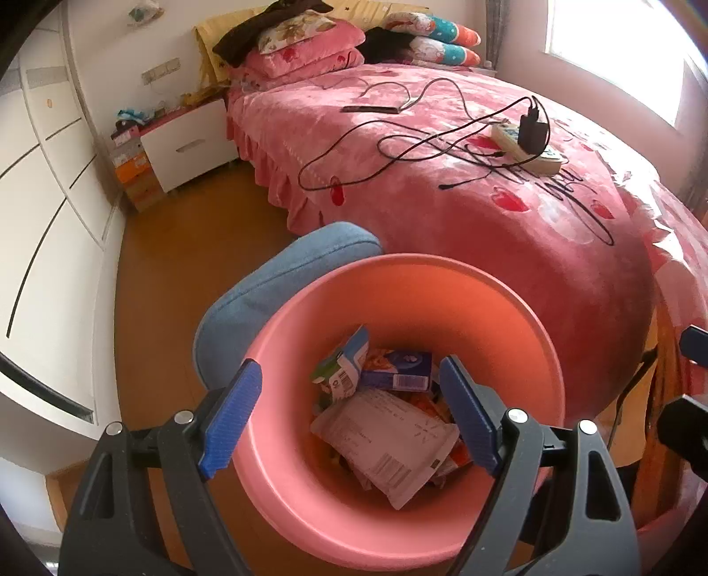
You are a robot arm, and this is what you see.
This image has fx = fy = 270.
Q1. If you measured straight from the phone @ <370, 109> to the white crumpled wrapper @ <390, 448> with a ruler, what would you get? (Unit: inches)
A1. 27.4 in.

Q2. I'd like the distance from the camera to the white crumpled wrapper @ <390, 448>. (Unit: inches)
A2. 8.6 in.

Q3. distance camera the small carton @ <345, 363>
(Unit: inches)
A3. 9.4 in.

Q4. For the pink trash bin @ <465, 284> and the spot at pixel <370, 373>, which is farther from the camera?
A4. The spot at pixel <370, 373>.

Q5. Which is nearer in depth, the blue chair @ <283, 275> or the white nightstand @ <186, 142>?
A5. The blue chair.

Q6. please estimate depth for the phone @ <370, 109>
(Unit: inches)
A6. 22.6 in.

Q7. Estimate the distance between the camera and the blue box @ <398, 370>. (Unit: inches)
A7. 10.2 in.

